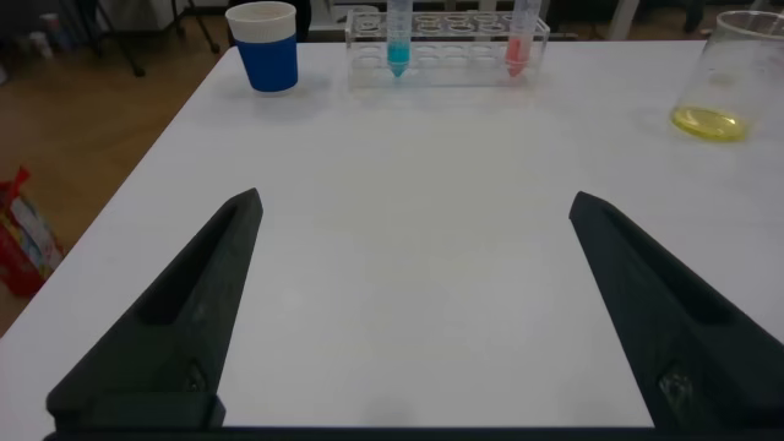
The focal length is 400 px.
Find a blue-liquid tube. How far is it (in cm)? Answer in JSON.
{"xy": [396, 47], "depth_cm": 46.8}
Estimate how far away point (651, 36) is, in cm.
269.6
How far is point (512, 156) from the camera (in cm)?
39.4
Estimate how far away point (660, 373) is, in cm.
8.7
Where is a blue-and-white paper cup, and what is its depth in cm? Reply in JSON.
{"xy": [262, 23], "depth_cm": 41.7}
